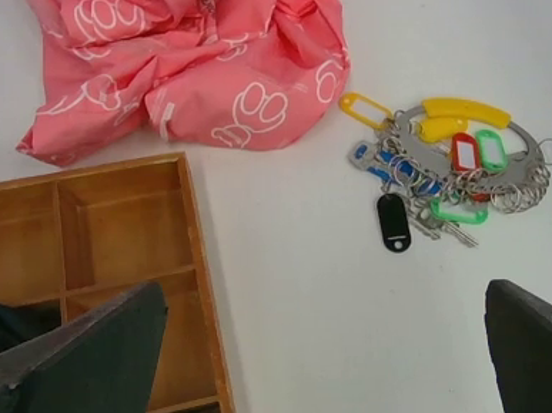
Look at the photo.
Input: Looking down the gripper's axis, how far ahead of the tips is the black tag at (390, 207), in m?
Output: The black tag at (390, 207) is 0.21 m ahead.
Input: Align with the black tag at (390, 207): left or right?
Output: Right for the black tag at (390, 207).
